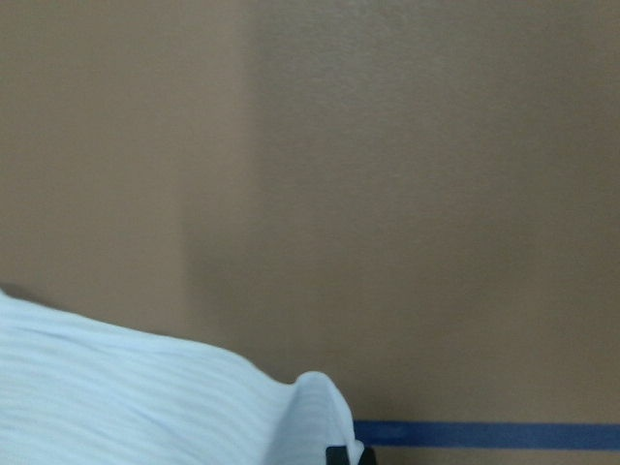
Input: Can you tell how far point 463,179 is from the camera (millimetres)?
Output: roughly 165 millimetres
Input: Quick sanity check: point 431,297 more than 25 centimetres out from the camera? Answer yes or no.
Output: no
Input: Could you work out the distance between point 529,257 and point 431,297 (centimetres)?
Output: roughly 3.8 centimetres
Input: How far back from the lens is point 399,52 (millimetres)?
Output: roughly 166 millimetres
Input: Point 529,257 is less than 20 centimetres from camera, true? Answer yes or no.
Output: yes
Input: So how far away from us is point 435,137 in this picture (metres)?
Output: roughly 0.166 metres
